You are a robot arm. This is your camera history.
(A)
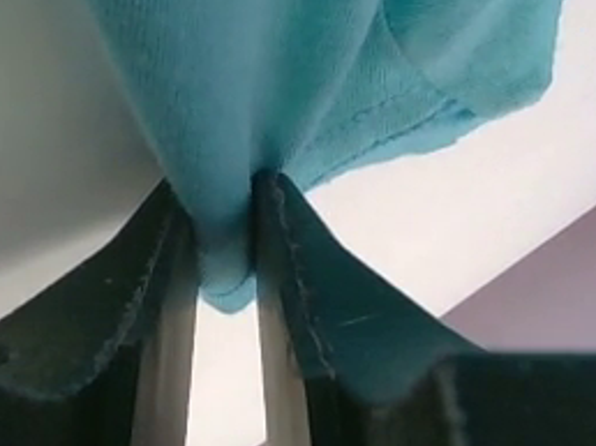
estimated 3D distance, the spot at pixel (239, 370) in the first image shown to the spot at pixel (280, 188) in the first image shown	0.123 m.
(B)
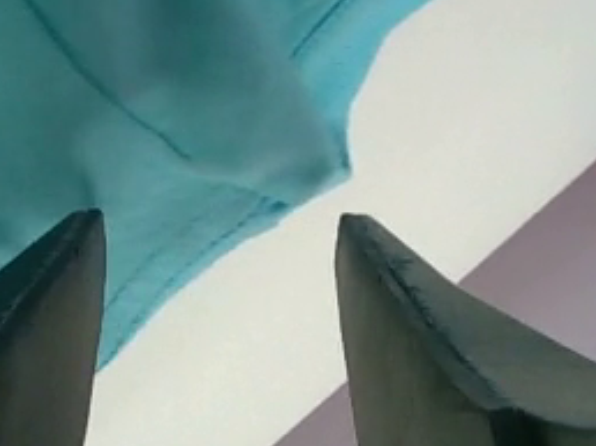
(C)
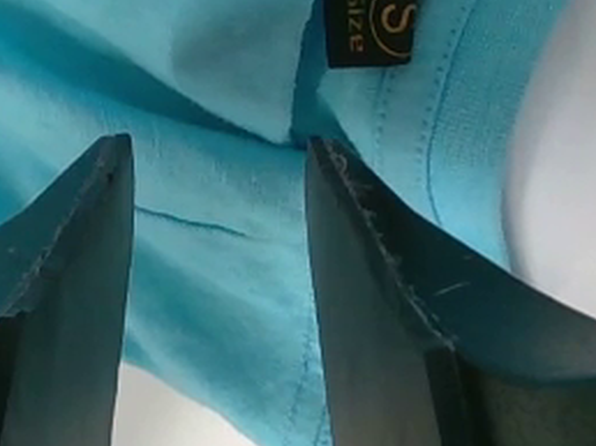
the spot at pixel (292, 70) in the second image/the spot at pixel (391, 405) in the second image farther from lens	The spot at pixel (292, 70) in the second image.
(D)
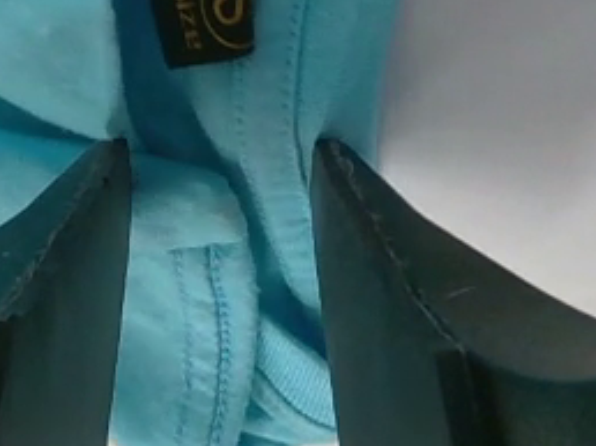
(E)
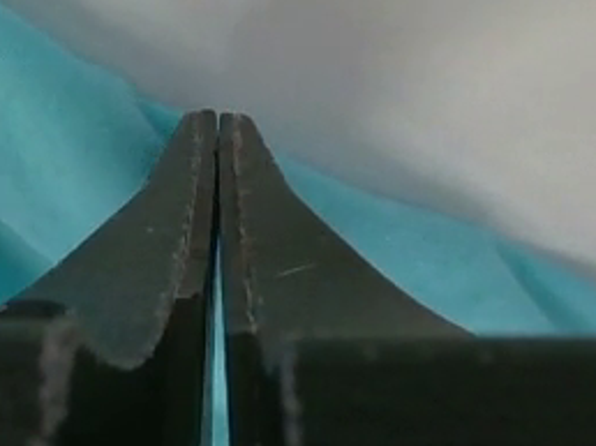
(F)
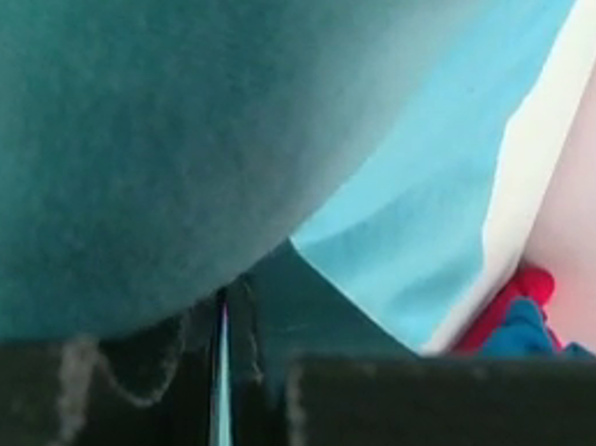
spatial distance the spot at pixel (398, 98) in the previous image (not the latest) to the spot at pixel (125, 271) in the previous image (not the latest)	0.083 m.
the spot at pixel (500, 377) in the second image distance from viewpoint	0.083 m.
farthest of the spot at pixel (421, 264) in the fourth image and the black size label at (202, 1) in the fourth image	The black size label at (202, 1) in the fourth image.
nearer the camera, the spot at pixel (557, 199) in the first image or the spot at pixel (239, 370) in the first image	The spot at pixel (239, 370) in the first image.
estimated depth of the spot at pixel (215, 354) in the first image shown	0.225 m.
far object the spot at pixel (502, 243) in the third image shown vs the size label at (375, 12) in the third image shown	The spot at pixel (502, 243) in the third image shown.
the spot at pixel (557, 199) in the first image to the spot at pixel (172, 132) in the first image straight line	0.217 m.
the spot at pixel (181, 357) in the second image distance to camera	0.242 m.
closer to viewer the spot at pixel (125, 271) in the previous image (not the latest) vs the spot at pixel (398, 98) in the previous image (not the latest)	The spot at pixel (125, 271) in the previous image (not the latest).
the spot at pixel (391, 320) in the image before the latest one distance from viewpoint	0.079 m.
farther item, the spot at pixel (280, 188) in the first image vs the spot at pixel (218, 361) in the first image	The spot at pixel (218, 361) in the first image.
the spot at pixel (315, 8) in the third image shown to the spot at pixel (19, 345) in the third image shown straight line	0.090 m.
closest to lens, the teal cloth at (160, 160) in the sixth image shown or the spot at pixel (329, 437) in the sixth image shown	The spot at pixel (329, 437) in the sixth image shown.
